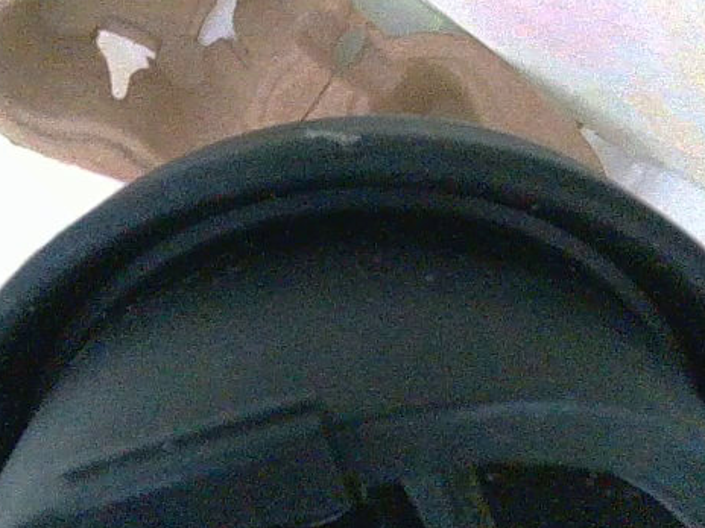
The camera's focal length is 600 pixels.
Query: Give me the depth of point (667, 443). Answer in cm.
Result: 5.0 centimeters
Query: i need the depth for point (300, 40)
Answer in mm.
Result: 233 millimeters
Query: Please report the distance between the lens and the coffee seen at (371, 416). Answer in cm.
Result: 4.6 centimeters
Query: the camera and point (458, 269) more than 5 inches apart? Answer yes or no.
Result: No
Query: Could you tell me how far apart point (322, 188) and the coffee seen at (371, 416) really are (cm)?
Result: 2.7 centimeters
